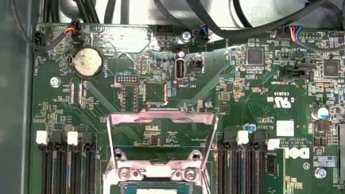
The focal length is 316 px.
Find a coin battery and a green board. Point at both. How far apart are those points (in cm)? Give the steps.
Coin battery: pixel (88, 61), depth ~ 22.5 cm
Green board: pixel (136, 96), depth ~ 23.1 cm
Gap in the image plane ~ 4.2 cm
Depth gap = 23.1 - 22.5 = 0.6 cm
Straight-line distance = sqrt(gap in the image plane**2 + depth gap**2) = sqrt(4.2**2 + 0.6**2) = 4.2 cm
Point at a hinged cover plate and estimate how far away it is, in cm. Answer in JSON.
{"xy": [163, 118], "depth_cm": 23.0}
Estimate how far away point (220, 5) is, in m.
0.25
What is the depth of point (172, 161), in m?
0.23
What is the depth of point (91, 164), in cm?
22.3
